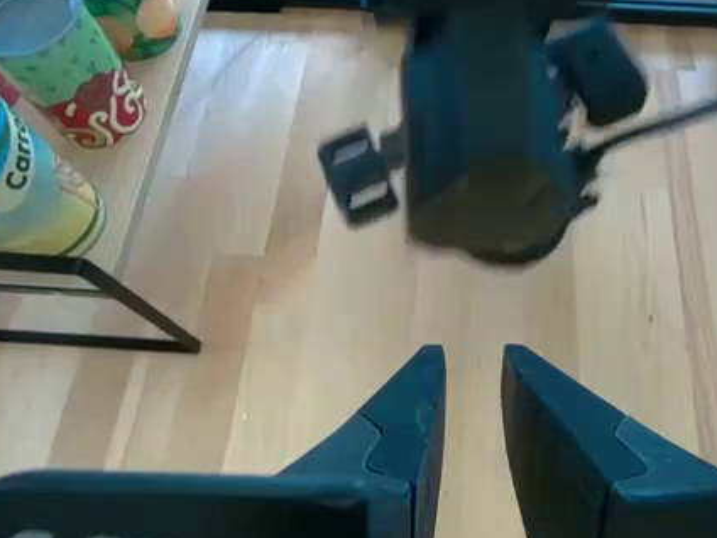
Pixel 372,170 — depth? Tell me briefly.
About 30.2 centimetres.

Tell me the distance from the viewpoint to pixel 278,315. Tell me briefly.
49.1 centimetres or so.

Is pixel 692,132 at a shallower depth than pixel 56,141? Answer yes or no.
No

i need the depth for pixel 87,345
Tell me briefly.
49.9 centimetres.

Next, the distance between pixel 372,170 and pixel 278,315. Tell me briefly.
I'd say 22.6 centimetres.

